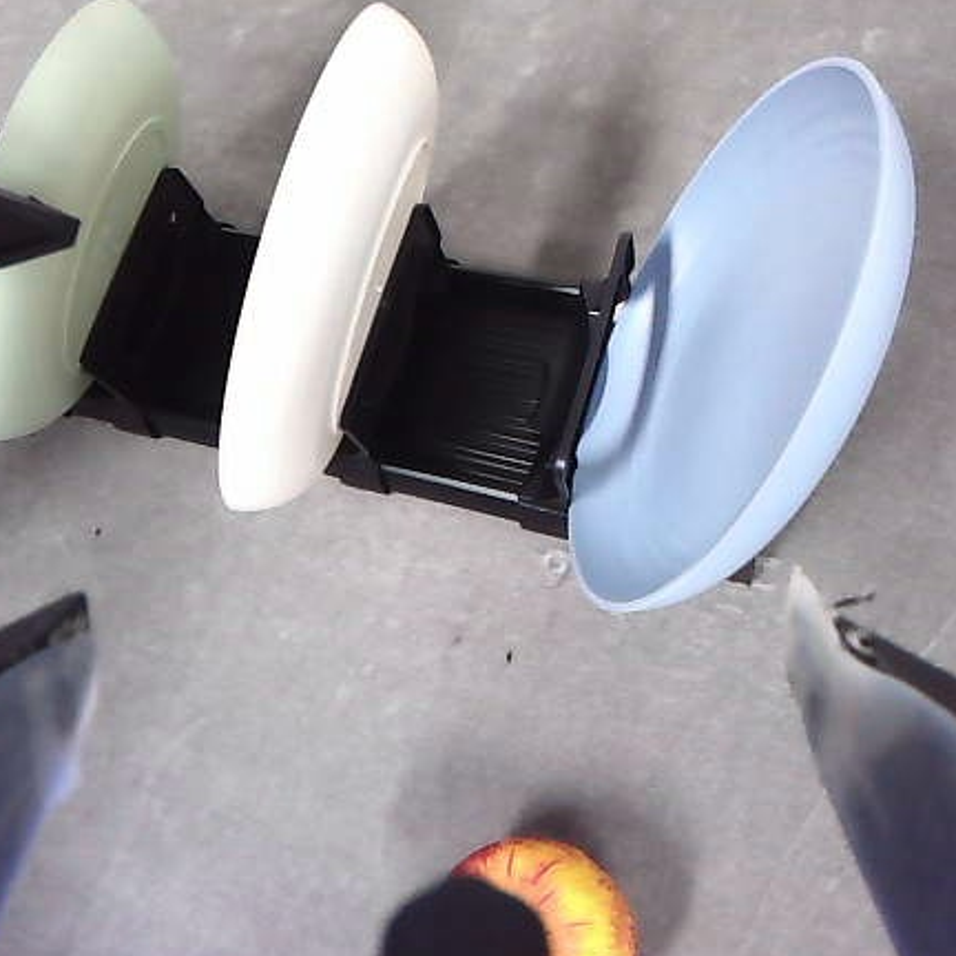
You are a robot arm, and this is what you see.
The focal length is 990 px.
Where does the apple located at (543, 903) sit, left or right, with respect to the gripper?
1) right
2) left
1
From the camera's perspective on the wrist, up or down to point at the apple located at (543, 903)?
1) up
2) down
2
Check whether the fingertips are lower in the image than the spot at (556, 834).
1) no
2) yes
1
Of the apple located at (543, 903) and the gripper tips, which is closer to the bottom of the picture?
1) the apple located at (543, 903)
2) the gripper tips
1
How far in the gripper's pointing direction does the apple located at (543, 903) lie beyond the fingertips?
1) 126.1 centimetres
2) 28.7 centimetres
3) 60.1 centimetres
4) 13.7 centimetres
4
